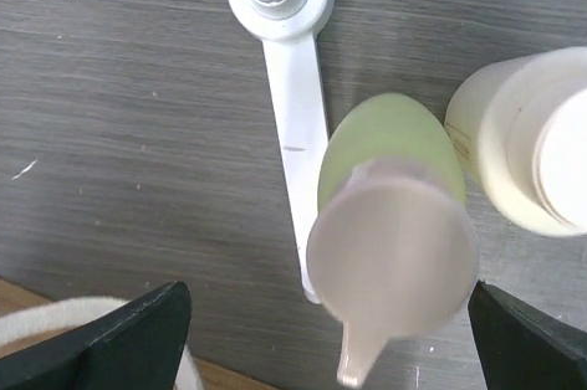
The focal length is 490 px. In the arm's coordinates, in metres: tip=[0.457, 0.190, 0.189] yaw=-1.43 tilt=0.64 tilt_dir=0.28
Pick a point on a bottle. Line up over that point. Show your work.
Bottle: pixel (570, 137)
Where the gripper would land: (328, 295)
Error right in the image ≈ 0.070 m
Error up in the image ≈ 0.047 m
Image right, in the arm's axes = (cos(yaw), sin(yaw)) = (cos(-1.43), sin(-1.43)) = (0.140, -0.990)
Image up, in the arm's axes = (-sin(yaw), cos(yaw)) = (0.990, 0.140)
Move = error right × image right + error up × image up = 0.070 × (0.140, -0.990) + 0.047 × (0.990, 0.140) = (0.056, -0.063) m
New position = tip + move = (0.457, 0.190) + (0.056, -0.063) = (0.513, 0.127) m
Distance to move = √(0.056² + (-0.063)²) = 0.084 m
Lined up to begin with (within 0.02 m)? 0.084 ≥ 0.02, so no
